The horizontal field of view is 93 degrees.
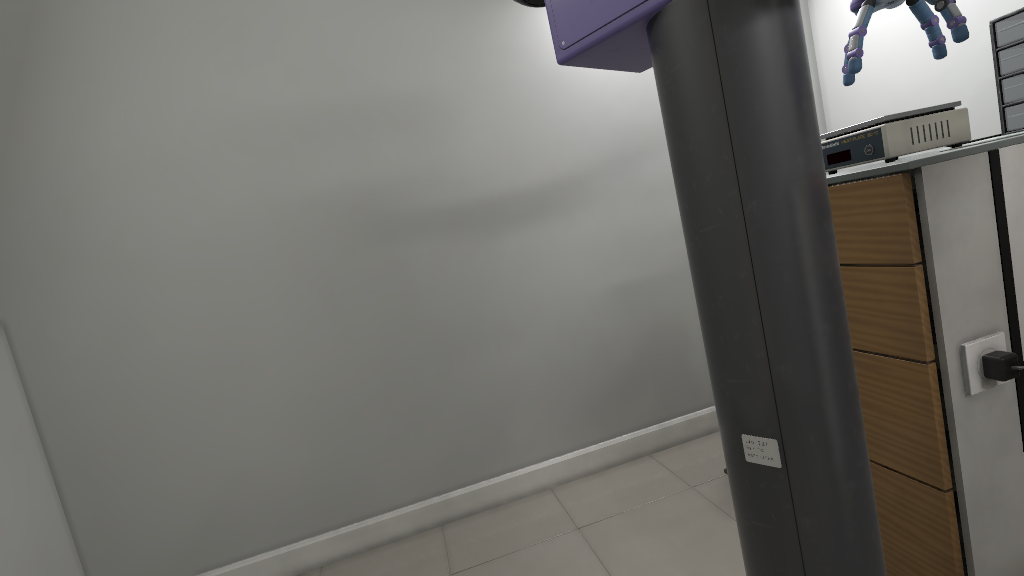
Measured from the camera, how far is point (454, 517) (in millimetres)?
1709

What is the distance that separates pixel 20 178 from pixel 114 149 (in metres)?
0.251

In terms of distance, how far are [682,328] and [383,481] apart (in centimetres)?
122.2

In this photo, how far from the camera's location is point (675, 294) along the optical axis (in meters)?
1.878

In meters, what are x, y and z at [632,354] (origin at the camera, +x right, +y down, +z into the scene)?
(0.454, 0.250, 1.849)

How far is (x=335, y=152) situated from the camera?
1575 millimetres

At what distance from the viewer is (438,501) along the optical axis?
169.4cm

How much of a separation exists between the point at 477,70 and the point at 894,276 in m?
1.347

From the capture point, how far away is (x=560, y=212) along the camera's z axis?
1757 millimetres

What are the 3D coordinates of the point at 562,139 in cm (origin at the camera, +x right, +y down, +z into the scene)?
(18.0, -52.8, 174.6)

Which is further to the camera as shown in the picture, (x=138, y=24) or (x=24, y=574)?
(x=138, y=24)

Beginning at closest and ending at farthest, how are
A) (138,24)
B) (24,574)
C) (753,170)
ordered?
(753,170)
(24,574)
(138,24)

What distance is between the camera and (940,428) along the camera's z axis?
0.793m

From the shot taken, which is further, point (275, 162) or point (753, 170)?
point (275, 162)

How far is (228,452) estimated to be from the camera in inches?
60.89

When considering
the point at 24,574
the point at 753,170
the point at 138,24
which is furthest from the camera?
the point at 138,24

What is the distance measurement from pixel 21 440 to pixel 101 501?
0.905 ft

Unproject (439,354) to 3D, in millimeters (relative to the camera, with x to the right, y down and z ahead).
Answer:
(-249, 228, 1683)

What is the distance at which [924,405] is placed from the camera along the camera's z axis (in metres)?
0.802

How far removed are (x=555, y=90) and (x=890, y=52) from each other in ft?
3.808

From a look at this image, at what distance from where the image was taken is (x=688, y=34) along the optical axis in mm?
488

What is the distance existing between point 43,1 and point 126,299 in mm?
861
